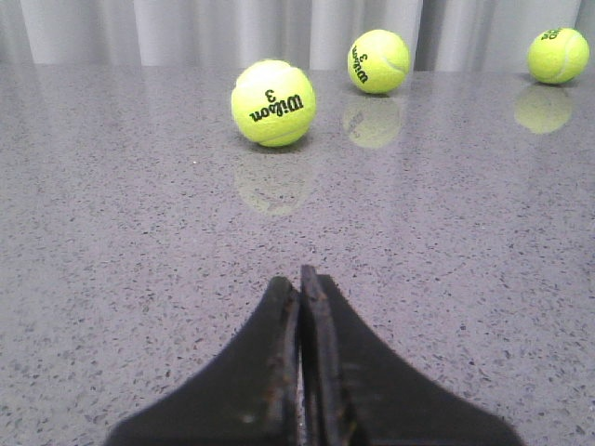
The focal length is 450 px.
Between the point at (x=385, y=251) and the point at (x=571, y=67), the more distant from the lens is the point at (x=571, y=67).
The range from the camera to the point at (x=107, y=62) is twenty-five inches.
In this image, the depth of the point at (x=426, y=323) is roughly eight inches.
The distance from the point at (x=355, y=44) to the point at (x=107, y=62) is fourteen inches.
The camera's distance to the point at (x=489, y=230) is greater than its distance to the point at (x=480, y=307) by two inches.
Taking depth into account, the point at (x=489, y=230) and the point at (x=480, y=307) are three inches apart.
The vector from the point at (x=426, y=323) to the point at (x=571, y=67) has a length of nineteen inches.
